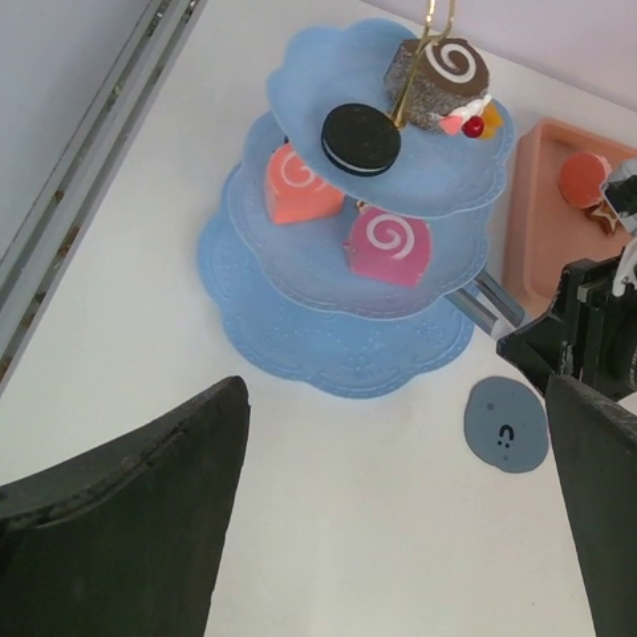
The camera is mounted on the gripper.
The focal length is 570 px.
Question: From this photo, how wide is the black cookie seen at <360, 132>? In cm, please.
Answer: 4.5

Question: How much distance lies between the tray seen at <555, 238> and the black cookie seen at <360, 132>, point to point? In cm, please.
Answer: 32.0

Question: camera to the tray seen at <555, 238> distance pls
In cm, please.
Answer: 58.9

